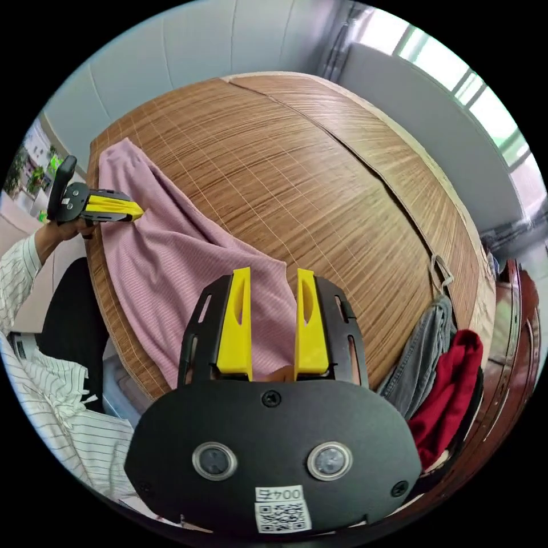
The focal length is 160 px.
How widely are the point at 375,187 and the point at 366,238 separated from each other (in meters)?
0.236

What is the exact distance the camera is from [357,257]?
394 mm

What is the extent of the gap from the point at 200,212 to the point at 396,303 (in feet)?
1.946

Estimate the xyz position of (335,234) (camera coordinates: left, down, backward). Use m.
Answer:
(-0.158, -0.116, -0.393)

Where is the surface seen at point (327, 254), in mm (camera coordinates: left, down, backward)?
(-128, -60, -380)

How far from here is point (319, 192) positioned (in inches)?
15.97

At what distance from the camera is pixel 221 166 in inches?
14.61

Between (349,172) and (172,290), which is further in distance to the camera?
(349,172)

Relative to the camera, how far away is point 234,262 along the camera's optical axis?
0.299 m

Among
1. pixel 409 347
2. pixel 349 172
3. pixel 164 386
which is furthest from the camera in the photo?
pixel 349 172

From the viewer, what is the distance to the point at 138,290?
268 millimetres

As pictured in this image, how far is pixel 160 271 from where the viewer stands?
0.290 meters

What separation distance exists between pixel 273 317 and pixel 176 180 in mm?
443

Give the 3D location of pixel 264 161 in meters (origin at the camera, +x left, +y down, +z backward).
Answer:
(0.033, -0.342, -0.396)

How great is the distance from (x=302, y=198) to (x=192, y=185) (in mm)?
298

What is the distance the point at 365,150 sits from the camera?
1.589 ft

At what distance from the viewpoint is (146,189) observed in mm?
306

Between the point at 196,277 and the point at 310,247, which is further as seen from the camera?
the point at 310,247

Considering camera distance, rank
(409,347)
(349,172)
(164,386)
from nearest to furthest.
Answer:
(164,386)
(409,347)
(349,172)

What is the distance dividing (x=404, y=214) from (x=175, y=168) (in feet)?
2.603

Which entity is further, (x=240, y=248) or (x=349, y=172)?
(x=349, y=172)

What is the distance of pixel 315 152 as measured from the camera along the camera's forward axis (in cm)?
43.5

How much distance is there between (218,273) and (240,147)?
41.0 centimetres
